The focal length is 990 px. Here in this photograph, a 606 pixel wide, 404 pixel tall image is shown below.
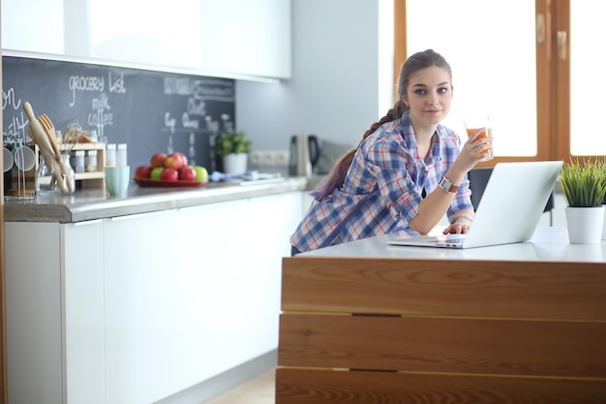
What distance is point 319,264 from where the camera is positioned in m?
2.25

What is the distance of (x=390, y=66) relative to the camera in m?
5.14

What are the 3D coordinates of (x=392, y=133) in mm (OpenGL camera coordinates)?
(265, 204, -2924)

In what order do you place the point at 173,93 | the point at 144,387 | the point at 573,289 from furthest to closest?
1. the point at 173,93
2. the point at 144,387
3. the point at 573,289

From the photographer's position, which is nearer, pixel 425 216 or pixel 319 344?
pixel 319 344

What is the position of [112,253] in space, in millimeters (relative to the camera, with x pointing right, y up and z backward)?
(-634, -171, -3287)

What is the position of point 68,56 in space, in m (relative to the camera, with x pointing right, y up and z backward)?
(-0.82, 0.51, -3.46)

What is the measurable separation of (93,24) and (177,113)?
4.08 ft

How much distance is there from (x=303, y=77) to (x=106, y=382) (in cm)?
236

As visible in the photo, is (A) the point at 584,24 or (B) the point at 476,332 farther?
(A) the point at 584,24

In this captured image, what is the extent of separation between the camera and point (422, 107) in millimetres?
2918

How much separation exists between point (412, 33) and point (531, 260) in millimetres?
3096

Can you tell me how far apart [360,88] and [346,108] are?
13 centimetres

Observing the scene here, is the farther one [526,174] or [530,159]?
[530,159]

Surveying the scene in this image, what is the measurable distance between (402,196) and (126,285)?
1083mm

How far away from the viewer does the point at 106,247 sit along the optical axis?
3.24 m

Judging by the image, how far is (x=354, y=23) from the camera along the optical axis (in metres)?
5.04

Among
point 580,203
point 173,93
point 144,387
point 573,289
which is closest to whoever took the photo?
point 573,289

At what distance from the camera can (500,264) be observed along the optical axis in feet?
7.25

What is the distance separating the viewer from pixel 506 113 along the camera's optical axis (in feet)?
16.4

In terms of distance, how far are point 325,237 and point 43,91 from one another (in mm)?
1395

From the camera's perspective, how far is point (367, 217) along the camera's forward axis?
3.02 metres

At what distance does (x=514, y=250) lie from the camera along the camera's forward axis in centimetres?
245
